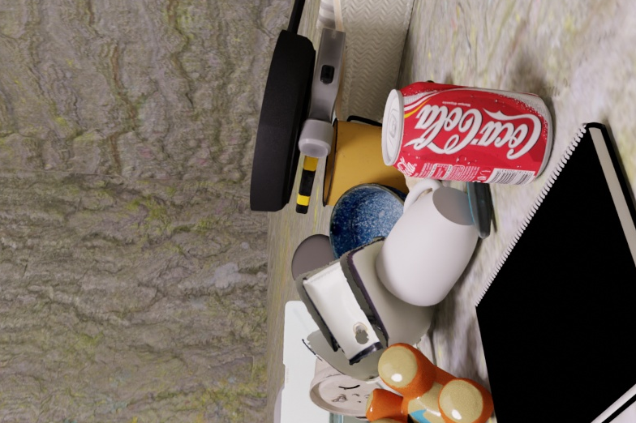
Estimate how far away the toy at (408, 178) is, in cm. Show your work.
Edges: (417, 81), (415, 187)
True span: about 10.3 cm
Span in pixels = sqrt((417 - 415)^2 + (187 - 81)^2) = 106 px
Focal length: about 740 px
Distance = focal length * true span / span in pixels = 740 * 10.3 / 106 = 71.9 cm
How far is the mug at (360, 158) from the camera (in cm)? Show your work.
Edges: (323, 188), (409, 188)
True span: about 9.7 cm
Span in pixels = 409 - 323 = 86 px
Distance = focal length * true span / span in pixels = 740 * 9.7 / 86 = 83.5 cm
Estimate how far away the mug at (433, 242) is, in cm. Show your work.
Edges: (460, 190), (401, 300)
True span: about 10.8 cm
Span in pixels = sqrt((460 - 401)^2 + (300 - 190)^2) = 125 px
Distance = focal length * true span / span in pixels = 740 * 10.8 / 125 = 63.9 cm
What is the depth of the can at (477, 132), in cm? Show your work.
Edges: (382, 126), (552, 141)
True span: about 11.6 cm
Span in pixels = sqrt((552 - 382)^2 + (141 - 126)^2) = 171 px
Distance = focal length * true span / span in pixels = 740 * 11.6 / 171 = 50.2 cm
